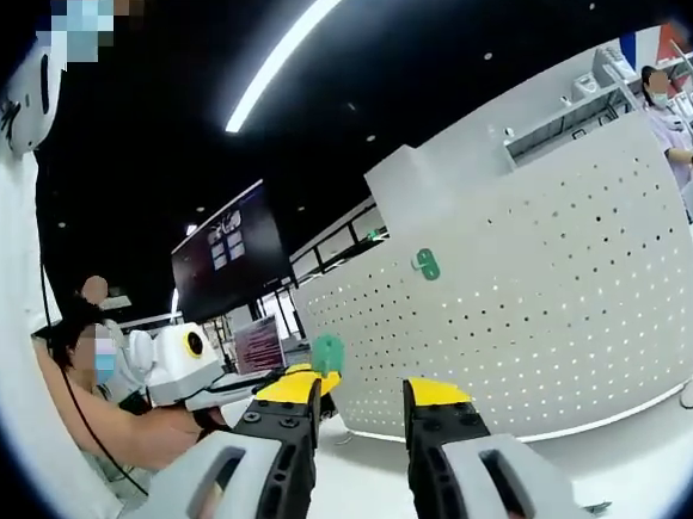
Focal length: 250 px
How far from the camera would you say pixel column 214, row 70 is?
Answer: Approx. 131.8 centimeters.
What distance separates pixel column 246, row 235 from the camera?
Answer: Approx. 76.5 centimeters.
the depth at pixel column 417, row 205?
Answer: Approx. 278.5 centimeters.
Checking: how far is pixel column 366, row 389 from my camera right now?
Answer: Approx. 44.6 centimeters.
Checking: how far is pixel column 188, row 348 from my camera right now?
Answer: Approx. 18.3 centimeters.
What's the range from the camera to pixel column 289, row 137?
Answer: Approx. 238.4 centimeters.
